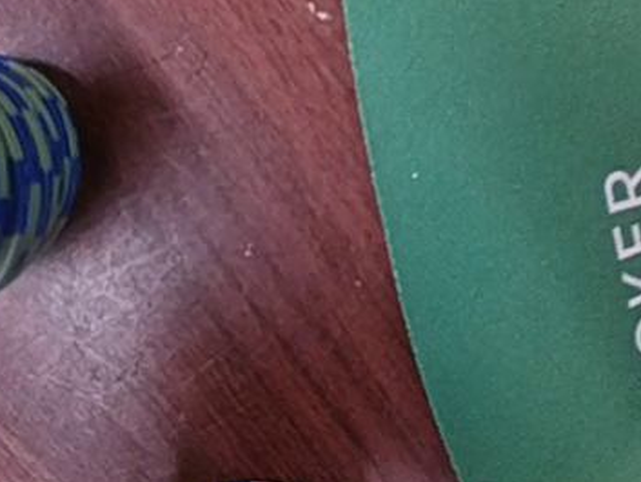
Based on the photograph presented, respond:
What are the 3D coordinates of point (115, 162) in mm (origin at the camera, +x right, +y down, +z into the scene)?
(-36, -14, 104)

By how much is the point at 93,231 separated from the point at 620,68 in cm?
10.1

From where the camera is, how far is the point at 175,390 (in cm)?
11.0

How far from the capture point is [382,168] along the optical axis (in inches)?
4.09

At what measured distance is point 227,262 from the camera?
0.107 metres

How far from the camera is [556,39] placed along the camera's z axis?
0.333ft

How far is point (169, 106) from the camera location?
10.3 cm

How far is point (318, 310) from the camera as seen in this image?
0.358 ft

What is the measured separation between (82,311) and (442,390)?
2.68 inches

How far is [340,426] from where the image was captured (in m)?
0.113

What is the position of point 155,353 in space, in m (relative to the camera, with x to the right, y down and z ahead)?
(-0.030, 0.021, 0.109)

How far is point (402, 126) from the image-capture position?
0.103 m

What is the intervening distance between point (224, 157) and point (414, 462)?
2.68 inches

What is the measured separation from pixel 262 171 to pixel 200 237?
1.6 centimetres

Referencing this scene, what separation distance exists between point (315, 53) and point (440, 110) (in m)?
0.023

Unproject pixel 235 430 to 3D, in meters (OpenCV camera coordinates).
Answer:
(-0.016, 0.036, 0.112)

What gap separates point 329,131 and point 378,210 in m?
0.016

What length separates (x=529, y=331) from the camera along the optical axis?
0.358 ft
